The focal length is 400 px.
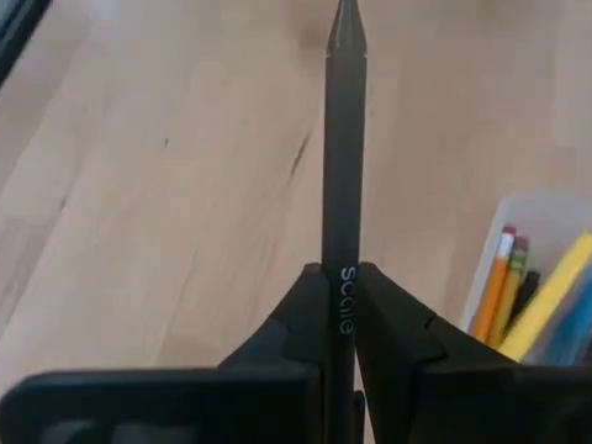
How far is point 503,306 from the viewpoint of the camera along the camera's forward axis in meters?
0.199

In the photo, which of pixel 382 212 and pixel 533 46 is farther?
pixel 533 46

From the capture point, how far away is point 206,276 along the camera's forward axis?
230mm

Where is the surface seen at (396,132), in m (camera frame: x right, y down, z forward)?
(0.063, -0.056, 0.249)

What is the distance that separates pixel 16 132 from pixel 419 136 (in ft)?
0.893

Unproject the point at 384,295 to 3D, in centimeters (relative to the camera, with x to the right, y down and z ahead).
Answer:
(1.9, 1.6, 8.5)

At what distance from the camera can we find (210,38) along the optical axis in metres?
0.286

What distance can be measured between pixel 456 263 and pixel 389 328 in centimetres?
16.5

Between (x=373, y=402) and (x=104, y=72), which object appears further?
(x=104, y=72)

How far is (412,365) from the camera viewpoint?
0.060 metres

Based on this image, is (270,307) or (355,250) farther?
(270,307)

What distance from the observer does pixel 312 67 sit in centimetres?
27.0

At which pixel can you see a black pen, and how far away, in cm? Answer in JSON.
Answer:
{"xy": [344, 160], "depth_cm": 9.4}

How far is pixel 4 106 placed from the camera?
0.284 metres

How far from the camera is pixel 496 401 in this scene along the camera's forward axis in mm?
40

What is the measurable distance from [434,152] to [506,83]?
2.73 inches

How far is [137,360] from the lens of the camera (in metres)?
0.219

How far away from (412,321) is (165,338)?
7.08 inches
